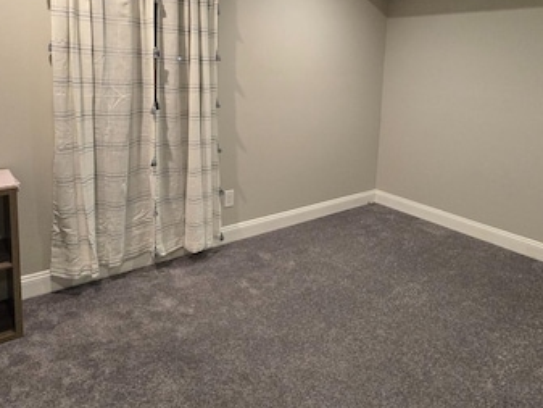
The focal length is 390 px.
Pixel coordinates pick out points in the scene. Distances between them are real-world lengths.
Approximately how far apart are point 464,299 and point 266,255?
1.38 metres

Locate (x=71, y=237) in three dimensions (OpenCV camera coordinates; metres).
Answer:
(-1.12, 0.15, 2.45)

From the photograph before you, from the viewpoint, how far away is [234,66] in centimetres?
285

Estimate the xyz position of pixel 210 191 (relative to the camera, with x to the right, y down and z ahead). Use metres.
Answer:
(-0.42, -0.13, 2.87)

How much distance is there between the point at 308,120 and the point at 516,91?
1726 millimetres

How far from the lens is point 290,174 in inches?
137

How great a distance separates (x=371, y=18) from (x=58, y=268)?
3244 millimetres

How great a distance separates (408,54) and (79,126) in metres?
2.91

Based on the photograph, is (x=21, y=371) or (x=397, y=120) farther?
(x=397, y=120)

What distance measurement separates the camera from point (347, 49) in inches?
135

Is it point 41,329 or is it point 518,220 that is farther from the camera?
point 518,220

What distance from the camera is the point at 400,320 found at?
229 centimetres

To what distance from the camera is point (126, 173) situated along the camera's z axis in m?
2.50

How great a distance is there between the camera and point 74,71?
2.16 metres

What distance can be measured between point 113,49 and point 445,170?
2.88 metres

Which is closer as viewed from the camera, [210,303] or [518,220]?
[210,303]

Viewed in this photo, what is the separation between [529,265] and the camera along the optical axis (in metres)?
2.88

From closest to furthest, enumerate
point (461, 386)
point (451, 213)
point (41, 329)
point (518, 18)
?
point (461, 386) → point (41, 329) → point (518, 18) → point (451, 213)

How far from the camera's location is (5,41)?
2.06m

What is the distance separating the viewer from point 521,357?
200cm

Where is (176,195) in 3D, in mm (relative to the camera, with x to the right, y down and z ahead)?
(-635, -95, 2818)

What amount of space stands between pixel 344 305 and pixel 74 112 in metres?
1.89

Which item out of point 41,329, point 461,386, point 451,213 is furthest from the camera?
point 451,213
